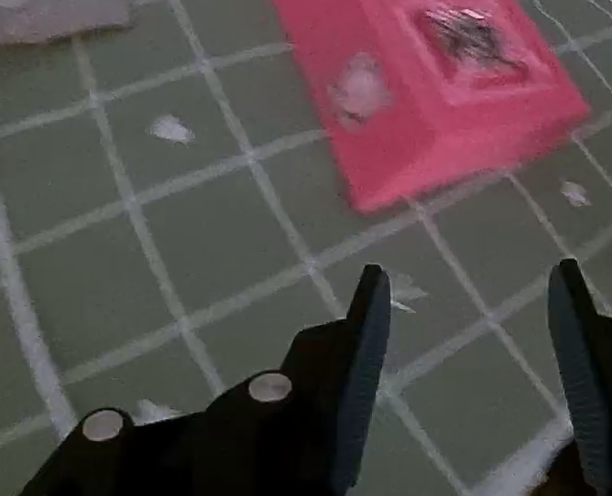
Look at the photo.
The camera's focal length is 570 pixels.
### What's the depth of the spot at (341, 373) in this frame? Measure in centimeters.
It's about 8.9cm away.

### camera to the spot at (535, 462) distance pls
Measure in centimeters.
Somewhere near 18.2cm.

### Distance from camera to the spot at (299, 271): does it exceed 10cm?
Yes

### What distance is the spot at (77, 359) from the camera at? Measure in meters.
I'd estimate 0.171m.

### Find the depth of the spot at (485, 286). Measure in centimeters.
20.6cm, roughly.

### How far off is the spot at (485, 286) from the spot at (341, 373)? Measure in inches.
I get 5.2in.

